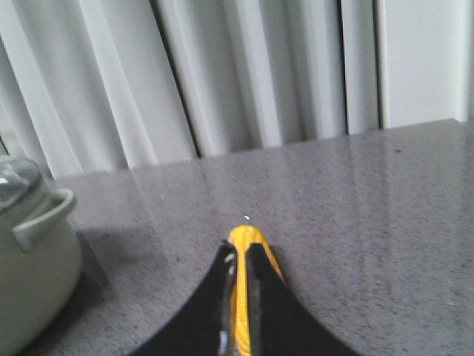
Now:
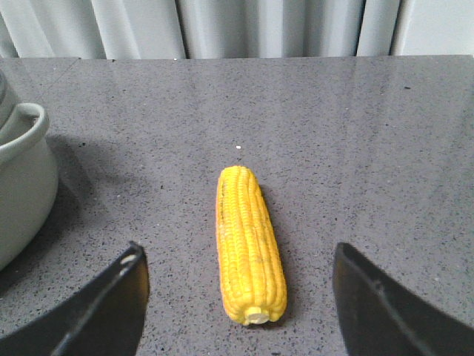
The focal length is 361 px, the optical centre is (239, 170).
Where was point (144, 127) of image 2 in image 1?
[161, 213]
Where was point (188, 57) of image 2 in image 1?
[199, 156]
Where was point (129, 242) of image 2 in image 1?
[146, 311]
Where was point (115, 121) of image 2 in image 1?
[136, 213]
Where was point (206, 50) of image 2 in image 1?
[214, 148]
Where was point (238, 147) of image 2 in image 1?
[247, 218]
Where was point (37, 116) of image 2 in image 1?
[66, 197]
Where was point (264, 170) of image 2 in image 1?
[273, 232]
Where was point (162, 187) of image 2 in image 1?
[178, 259]
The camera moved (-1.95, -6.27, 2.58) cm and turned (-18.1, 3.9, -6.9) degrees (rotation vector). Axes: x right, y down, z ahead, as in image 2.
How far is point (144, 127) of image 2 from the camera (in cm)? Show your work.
In image 1: (161, 213)
Lens distortion: small
Without the rotation = (161, 213) rotated by (18.1, -3.9, 6.9) degrees = (135, 86)
Parallax in y = 86 − 127 = -41 px
Pixels from centre = 86 − 170 = -84 px
Depth = (focal length × move down − pixels from centre × move ahead) / parallax = (361 × (-6.27) − (-84) × 2.58) / (-41) = (-2263.47 − (-216.72)) / (-41) = -2046.75 / (-41) = 49.9 cm
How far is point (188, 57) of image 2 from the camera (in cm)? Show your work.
In image 1: (199, 156)
Lens distortion: small
Without the rotation = (199, 156) rotated by (18.1, -3.9, 6.9) degrees = (180, 29)
Parallax in y = 29 − 57 = -28 px
Pixels from centre = 29 − 170 = -141 px
Depth = (focal length × move down − pixels from centre × move ahead) / parallax = (361 × (-6.27) − (-141) × 2.58) / (-28) = (-2263.47 − (-363.78)) / (-28) = -1899.69 / (-28) = 67.8 cm
